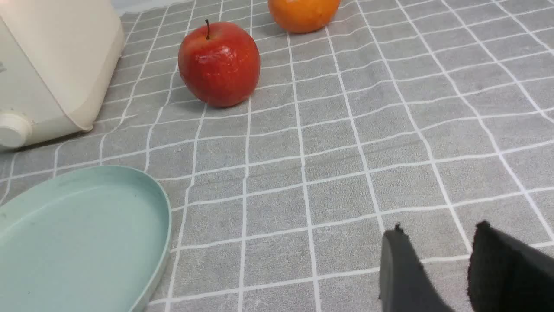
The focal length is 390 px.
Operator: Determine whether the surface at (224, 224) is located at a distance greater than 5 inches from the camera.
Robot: Yes
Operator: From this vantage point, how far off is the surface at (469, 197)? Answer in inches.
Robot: 10.4 inches
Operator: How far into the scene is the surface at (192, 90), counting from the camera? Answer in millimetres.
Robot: 390 millimetres
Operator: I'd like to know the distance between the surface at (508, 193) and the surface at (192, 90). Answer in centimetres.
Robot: 28.7 centimetres
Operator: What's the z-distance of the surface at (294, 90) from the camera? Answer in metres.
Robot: 0.406 metres
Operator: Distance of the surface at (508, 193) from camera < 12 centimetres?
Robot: No
